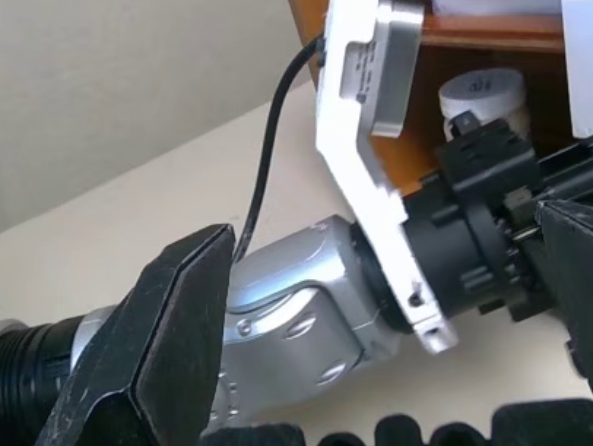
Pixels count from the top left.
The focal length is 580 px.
From the look of it, pixel <586, 106> is twenty-three centimetres from the camera.
The distance between the camera and pixel <374, 66> comes out to sixteen centimetres.
Out of pixel <157, 293> and pixel <435, 331>, closest to the camera is pixel <157, 293>.
Pixel <268, 363> is at a depth of twenty centimetres.
Pixel <390, 117> appears at a camera distance of sixteen centimetres.
